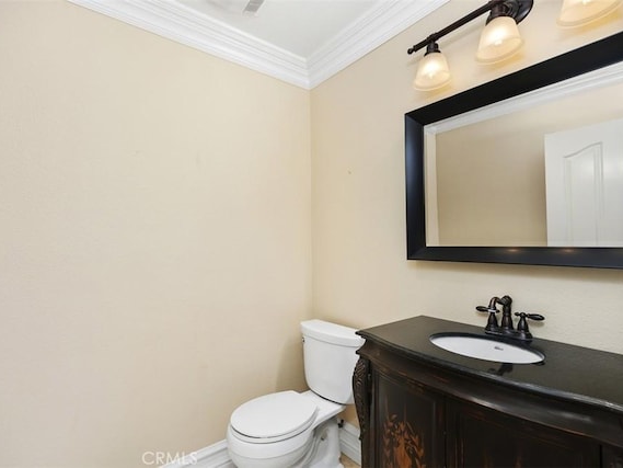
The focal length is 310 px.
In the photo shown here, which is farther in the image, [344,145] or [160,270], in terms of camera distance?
[344,145]

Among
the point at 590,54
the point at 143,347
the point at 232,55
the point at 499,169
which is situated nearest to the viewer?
the point at 590,54

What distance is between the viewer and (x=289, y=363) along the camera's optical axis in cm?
204

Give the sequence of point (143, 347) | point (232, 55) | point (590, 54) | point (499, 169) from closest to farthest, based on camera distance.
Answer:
point (590, 54) < point (499, 169) < point (143, 347) < point (232, 55)

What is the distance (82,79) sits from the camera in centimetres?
144

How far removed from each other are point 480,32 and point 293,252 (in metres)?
1.50

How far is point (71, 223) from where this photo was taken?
1.40m

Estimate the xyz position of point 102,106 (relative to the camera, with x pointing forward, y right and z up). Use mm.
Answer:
(1481, -973, 592)

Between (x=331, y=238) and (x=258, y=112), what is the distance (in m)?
0.91

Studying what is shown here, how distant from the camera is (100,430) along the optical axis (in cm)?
143

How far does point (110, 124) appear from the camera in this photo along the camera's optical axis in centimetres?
150

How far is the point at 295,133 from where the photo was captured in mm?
2129

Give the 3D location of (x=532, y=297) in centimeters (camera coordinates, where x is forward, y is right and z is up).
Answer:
(112, 81, -23)

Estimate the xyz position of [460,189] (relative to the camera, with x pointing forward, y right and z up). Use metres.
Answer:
(1.37, 0.66, 0.20)

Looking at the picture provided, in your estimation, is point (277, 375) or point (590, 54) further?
point (277, 375)

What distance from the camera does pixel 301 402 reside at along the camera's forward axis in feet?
5.20

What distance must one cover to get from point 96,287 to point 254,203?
0.90 metres

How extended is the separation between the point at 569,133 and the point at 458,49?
23.7 inches

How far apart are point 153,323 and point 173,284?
0.21 m

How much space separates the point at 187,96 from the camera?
67.2 inches

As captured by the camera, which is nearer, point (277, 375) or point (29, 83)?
point (29, 83)

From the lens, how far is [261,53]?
1.92 metres

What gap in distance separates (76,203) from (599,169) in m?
2.02
